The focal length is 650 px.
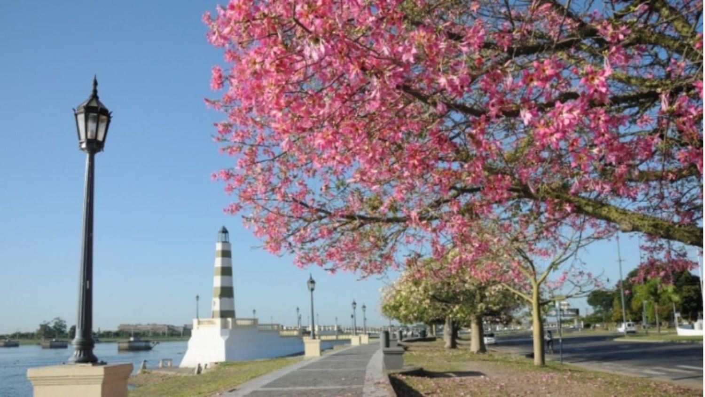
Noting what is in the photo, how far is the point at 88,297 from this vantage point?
7.58 m

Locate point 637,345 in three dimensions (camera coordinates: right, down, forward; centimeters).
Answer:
(1826, 942, 4147)

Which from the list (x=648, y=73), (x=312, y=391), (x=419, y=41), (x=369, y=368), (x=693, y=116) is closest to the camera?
(x=419, y=41)

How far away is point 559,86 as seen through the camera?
682 centimetres

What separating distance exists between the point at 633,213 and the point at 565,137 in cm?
245

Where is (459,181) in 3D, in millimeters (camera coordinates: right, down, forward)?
(1372, -213, 8258)

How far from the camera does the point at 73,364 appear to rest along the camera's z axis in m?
7.39

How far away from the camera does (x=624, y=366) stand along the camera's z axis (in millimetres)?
24781

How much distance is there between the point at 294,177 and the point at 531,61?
4.71 m

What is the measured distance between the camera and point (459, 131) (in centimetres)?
758

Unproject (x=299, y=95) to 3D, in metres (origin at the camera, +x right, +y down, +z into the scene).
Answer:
(-0.53, -1.04, 6.54)

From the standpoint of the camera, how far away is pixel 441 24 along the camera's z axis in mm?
6824

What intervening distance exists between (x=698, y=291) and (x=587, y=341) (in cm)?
2773

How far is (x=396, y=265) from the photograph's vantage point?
11703 millimetres

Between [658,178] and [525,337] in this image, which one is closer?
[658,178]

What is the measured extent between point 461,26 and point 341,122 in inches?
79.4

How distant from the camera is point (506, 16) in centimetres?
748

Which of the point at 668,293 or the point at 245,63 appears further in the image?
the point at 668,293

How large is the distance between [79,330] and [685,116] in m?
7.23

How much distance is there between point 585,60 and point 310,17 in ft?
12.4

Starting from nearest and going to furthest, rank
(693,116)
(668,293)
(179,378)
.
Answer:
(693,116)
(179,378)
(668,293)

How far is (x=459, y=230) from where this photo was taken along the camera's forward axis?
934 cm

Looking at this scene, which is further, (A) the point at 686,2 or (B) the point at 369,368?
(B) the point at 369,368
